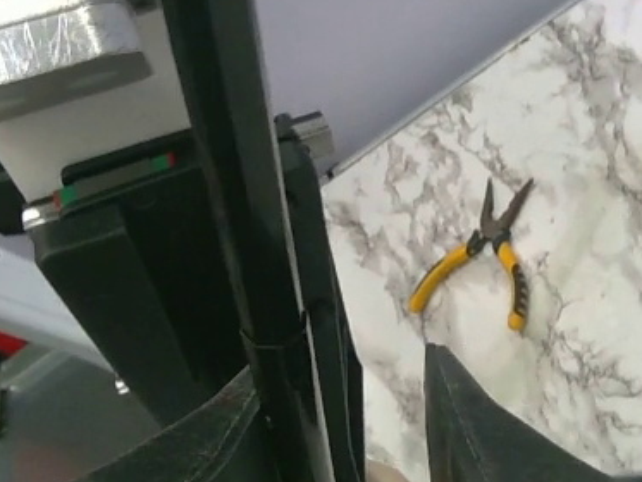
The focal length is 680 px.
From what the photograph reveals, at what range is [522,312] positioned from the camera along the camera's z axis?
542 millimetres

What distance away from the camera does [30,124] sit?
159 mm

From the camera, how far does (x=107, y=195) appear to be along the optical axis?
0.534 feet

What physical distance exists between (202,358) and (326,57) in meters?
0.605

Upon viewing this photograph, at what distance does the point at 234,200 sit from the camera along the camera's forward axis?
84 mm

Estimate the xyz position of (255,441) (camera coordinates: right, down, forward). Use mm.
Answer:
(-10, 31, 105)

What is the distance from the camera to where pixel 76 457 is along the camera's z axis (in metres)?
0.824

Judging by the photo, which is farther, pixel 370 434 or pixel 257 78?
pixel 370 434

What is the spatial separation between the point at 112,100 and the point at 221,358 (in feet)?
0.238

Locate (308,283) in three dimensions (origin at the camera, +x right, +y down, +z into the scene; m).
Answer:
(-0.003, 0.011, 0.176)

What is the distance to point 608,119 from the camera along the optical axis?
0.593 m

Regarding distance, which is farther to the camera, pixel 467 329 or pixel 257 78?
pixel 467 329

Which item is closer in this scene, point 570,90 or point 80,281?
point 80,281

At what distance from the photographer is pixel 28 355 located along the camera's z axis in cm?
100.6

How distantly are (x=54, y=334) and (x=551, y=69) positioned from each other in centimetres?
51.3

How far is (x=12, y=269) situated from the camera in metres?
0.503

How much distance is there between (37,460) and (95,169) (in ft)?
2.677
